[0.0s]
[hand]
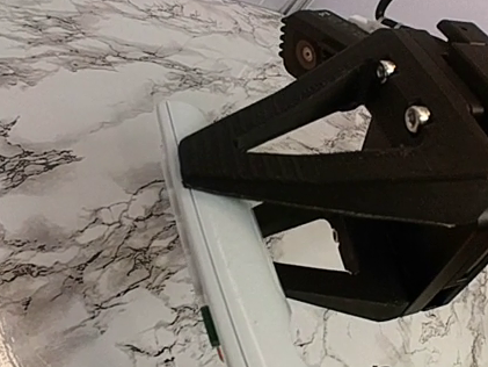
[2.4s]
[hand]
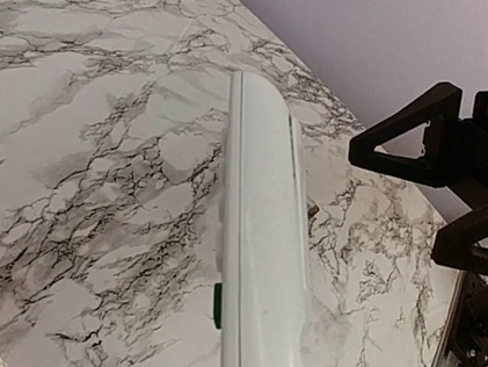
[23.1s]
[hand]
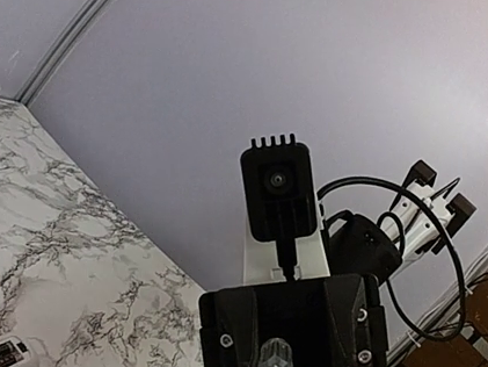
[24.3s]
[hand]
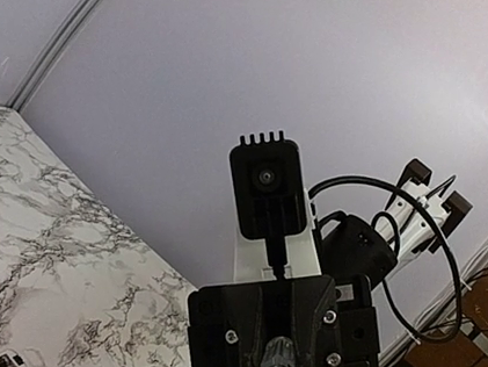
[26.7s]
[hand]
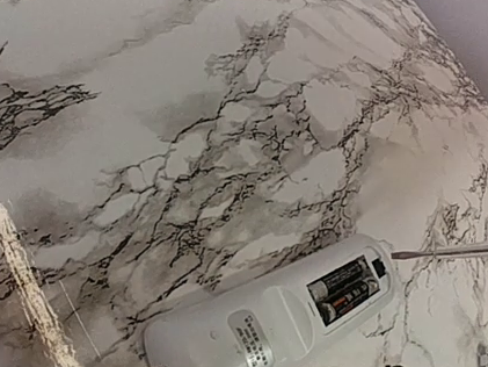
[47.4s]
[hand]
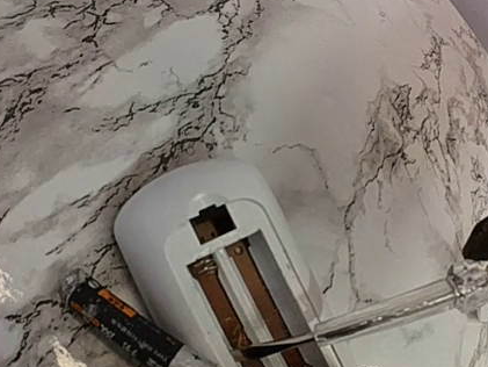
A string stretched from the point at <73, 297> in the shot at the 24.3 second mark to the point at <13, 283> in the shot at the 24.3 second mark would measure 8.7 centimetres.
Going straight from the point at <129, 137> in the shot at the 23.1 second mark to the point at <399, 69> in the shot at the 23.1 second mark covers 58.2 centimetres.
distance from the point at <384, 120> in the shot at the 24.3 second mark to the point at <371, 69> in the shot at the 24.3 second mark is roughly 10.7 centimetres
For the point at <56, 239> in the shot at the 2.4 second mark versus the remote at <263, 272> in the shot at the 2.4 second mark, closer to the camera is the remote at <263, 272> in the shot at the 2.4 second mark.
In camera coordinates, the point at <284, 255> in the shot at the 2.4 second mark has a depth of 8.3 centimetres.
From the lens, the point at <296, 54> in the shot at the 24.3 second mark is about 75.2 centimetres away.
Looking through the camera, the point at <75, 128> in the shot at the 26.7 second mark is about 17.0 centimetres away.
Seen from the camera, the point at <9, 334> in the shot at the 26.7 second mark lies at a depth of 12.0 centimetres.
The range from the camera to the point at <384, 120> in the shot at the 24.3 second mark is 74.0 centimetres.
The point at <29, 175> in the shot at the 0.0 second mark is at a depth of 22.9 centimetres.
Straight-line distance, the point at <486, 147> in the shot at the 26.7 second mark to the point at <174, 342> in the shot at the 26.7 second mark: 44.8 centimetres.
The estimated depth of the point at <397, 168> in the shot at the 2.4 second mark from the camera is 21.6 centimetres.
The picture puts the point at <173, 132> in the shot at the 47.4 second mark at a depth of 12.8 centimetres.
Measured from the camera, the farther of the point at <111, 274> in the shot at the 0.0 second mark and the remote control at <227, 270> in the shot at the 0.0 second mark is the point at <111, 274> in the shot at the 0.0 second mark.
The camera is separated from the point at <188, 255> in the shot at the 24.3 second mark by 79.4 centimetres.
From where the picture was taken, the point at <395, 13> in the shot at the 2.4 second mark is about 60.3 centimetres away.
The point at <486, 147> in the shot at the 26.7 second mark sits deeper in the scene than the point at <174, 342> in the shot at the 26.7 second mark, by 28.7 centimetres.
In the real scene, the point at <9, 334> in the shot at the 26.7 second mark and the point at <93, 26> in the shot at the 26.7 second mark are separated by 16.5 centimetres, point to point.
